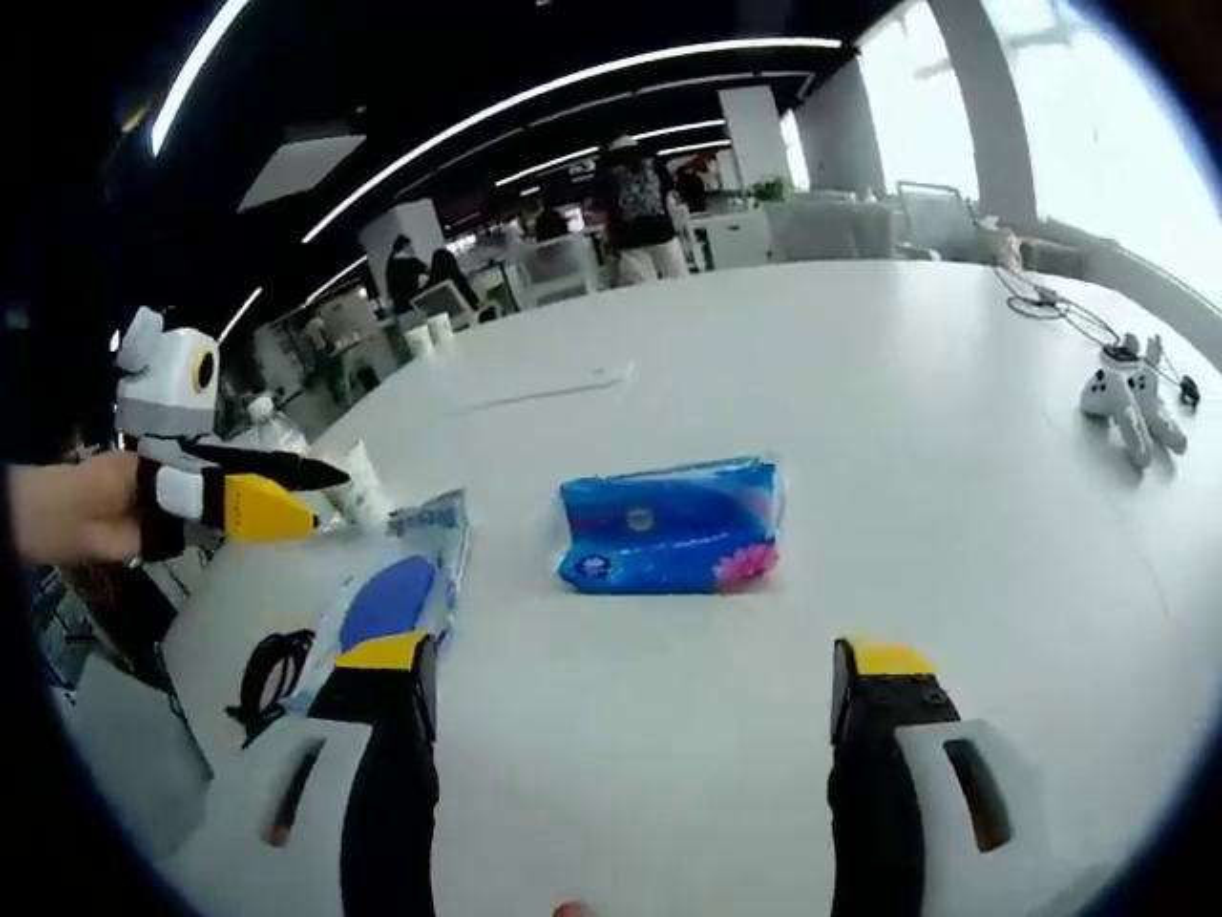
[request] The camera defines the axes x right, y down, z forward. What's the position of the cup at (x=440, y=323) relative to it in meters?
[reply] (-0.548, -0.411, 1.024)
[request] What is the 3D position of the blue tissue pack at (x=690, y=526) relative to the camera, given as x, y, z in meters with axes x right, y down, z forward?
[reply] (0.037, 0.037, 0.241)
